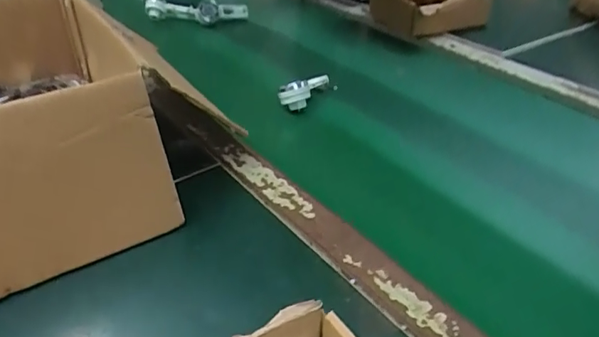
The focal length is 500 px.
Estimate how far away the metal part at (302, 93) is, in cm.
62.9
